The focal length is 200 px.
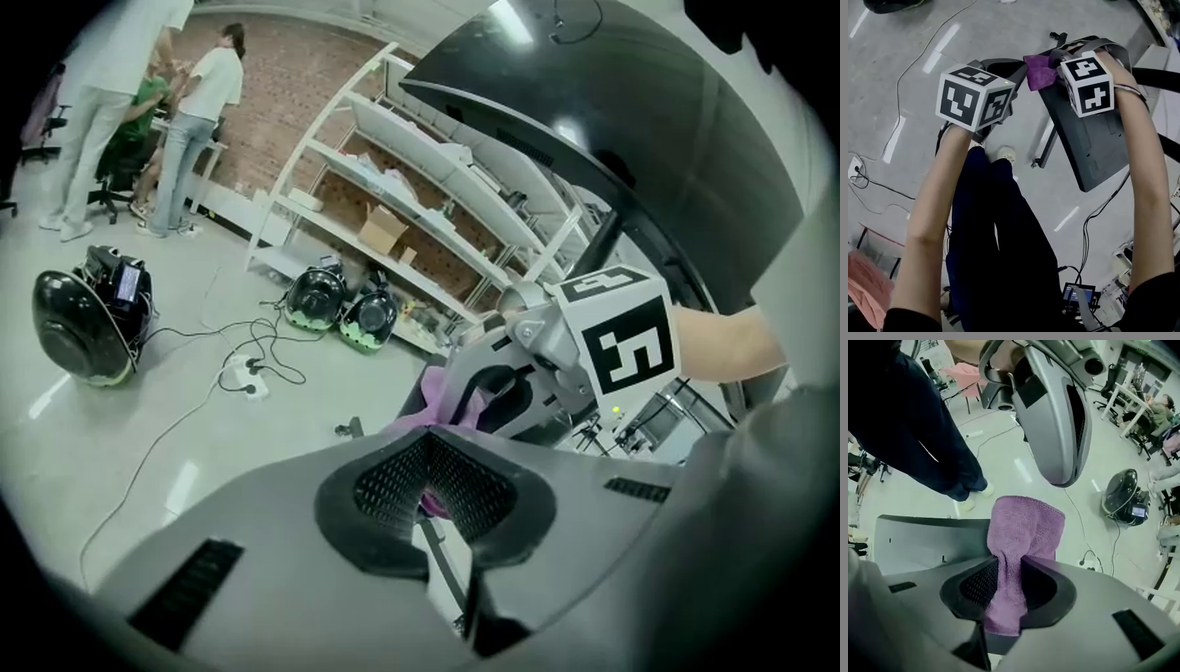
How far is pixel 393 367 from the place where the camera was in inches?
57.65

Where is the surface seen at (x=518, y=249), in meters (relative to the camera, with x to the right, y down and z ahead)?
(1.078, -0.901, 2.008)

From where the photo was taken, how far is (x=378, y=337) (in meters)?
1.300

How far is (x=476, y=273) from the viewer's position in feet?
7.213

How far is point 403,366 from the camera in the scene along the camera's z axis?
5.132ft

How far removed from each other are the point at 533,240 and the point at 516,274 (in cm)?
49.7

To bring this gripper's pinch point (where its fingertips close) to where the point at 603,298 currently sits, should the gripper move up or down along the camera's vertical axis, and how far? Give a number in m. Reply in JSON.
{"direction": "up", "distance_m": 0.070}

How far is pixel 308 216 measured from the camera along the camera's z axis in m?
1.131

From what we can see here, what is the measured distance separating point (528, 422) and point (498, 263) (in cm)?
227.8

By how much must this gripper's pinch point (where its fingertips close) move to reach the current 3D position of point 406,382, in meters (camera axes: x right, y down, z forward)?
(-0.128, 0.333, 1.276)

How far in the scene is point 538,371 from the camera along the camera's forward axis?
0.444 ft

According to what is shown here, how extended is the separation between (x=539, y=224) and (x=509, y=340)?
255.1cm

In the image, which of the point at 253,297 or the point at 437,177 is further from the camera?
the point at 437,177

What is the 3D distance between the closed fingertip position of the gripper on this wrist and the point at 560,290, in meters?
0.118

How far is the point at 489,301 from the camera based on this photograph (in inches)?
92.60

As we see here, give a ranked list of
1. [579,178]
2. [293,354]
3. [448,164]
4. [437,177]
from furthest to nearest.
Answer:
1. [437,177]
2. [448,164]
3. [293,354]
4. [579,178]

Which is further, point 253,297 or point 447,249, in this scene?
point 447,249

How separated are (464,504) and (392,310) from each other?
4.321 feet

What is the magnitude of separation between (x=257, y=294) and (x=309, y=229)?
979 millimetres

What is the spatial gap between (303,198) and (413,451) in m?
1.617

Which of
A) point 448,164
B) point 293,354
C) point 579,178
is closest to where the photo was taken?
point 579,178

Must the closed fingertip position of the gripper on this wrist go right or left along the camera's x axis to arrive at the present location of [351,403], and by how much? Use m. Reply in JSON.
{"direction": "left", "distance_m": 0.368}

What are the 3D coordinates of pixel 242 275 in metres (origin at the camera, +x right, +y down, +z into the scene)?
(-1.299, -0.378, 1.106)

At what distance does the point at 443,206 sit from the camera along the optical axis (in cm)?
161.2

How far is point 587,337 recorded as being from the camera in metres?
0.093

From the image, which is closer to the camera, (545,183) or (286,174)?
(286,174)

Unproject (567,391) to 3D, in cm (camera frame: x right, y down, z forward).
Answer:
(11.4, 5.0, 13.2)
